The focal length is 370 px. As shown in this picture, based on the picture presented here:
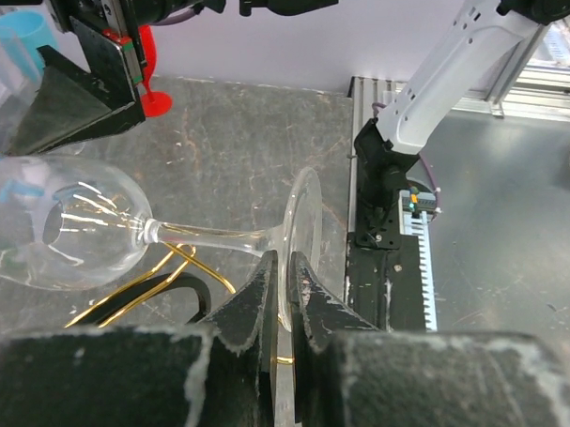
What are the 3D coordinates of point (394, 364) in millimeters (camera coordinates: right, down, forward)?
(10, 14, 33)

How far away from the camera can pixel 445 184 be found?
63.7 centimetres

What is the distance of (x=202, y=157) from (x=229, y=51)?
27.2 cm

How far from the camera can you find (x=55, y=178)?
0.541ft

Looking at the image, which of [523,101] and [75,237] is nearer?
[75,237]

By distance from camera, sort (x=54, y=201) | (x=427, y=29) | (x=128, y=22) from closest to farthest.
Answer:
(x=54, y=201) → (x=128, y=22) → (x=427, y=29)

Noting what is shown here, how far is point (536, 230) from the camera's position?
0.586m

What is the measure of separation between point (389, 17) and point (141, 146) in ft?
1.718

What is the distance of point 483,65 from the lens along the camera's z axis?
1.262ft

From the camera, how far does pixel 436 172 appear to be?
652mm

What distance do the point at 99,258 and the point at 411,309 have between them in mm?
446

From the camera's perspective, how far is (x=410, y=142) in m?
0.468

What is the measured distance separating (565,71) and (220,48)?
77.6cm

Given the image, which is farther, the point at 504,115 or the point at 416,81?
the point at 504,115

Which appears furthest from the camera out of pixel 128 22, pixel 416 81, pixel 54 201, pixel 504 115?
pixel 504 115

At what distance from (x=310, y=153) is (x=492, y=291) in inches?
14.61

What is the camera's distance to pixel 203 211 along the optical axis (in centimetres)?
59.9

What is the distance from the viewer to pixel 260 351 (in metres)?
0.077

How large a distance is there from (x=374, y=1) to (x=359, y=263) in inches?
18.86

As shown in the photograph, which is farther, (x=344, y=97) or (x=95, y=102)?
(x=344, y=97)

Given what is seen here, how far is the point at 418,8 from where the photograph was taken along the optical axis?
0.662 meters

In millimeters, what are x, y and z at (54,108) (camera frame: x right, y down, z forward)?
(-144, -66, 229)

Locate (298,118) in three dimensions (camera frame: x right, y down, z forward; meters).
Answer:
(0.026, -0.188, 0.726)
